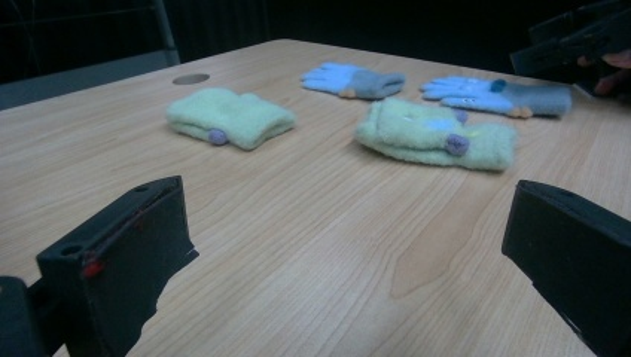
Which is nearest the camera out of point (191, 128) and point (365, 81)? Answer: Point (191, 128).
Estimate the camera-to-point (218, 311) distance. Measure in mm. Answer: 144 mm.
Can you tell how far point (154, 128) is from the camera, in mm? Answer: 309 mm.
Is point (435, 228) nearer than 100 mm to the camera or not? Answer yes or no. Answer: No.
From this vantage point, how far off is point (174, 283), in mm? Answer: 158 mm.
